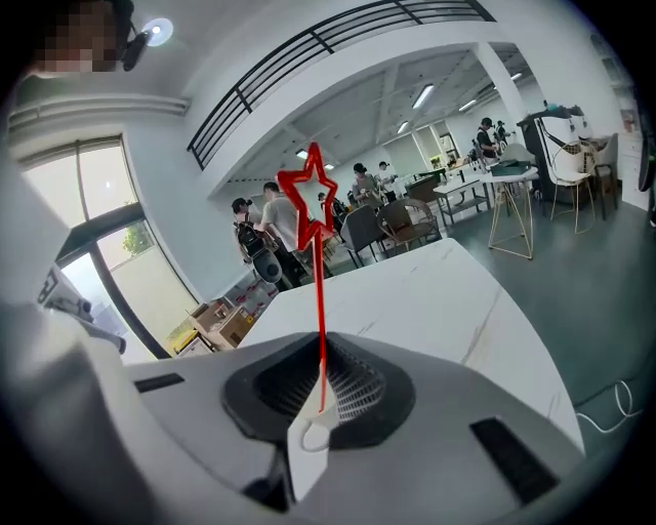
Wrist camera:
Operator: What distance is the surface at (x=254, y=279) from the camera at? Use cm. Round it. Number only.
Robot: 266
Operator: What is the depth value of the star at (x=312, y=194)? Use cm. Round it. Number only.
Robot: 454
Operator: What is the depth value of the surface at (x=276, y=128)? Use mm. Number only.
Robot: 1838
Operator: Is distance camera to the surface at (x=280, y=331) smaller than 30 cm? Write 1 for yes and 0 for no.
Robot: 0
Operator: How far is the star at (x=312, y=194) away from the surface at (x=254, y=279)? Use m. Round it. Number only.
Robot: 3.15
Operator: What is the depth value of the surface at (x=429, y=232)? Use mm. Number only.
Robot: 1272
